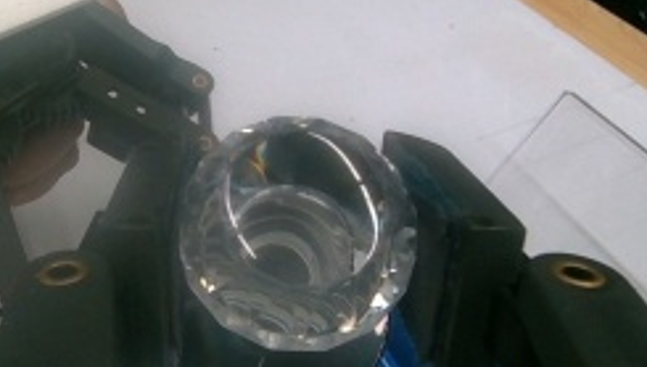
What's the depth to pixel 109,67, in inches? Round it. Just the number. 7
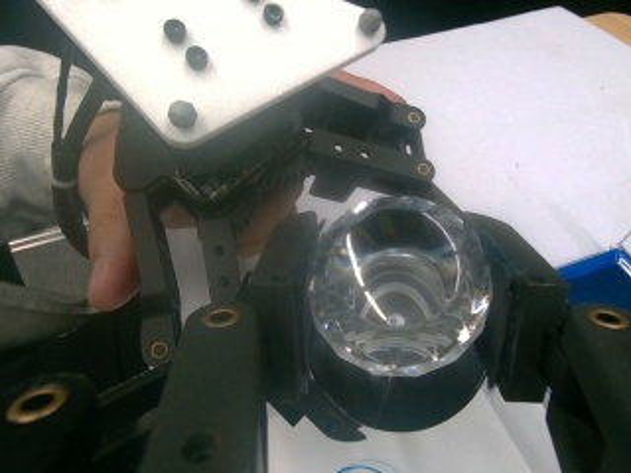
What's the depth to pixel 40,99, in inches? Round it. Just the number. 9
